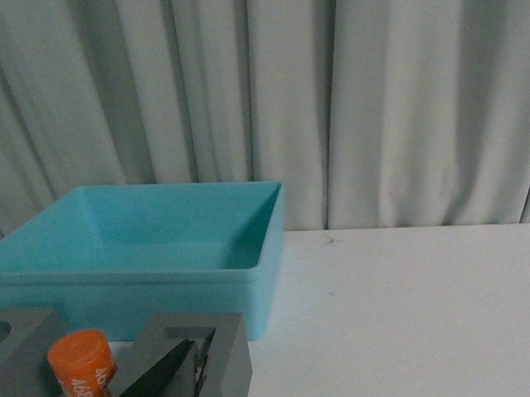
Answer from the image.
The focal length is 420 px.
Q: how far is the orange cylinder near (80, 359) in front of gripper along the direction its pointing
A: 7.2 in.
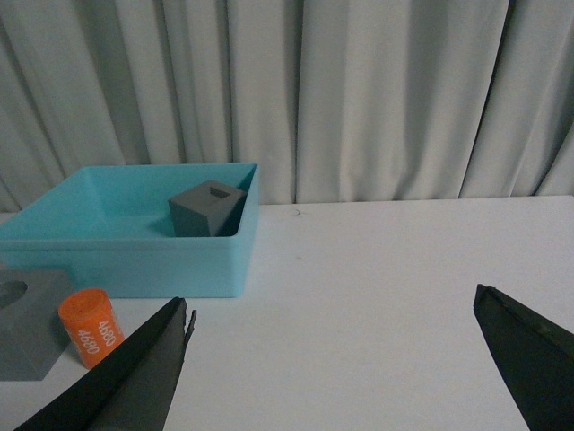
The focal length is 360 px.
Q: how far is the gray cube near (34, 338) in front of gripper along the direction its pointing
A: 7.2 in.
